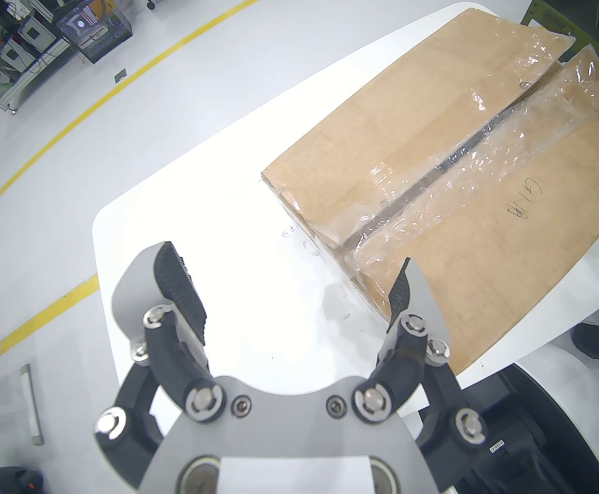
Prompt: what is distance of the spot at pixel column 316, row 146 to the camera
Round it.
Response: 9 inches

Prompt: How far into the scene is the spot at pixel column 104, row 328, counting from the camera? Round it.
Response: 44 inches

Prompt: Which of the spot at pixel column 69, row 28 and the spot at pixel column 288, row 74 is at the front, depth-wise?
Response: the spot at pixel column 288, row 74

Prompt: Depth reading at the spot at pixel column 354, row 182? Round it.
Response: 8 inches

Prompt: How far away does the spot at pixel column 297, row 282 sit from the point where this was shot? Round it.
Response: 14 inches

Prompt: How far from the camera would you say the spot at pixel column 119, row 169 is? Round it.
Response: 55 inches

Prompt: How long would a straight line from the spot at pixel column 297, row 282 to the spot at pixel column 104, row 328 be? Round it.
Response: 52 inches

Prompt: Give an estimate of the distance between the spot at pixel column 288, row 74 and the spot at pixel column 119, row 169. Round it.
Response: 48 inches

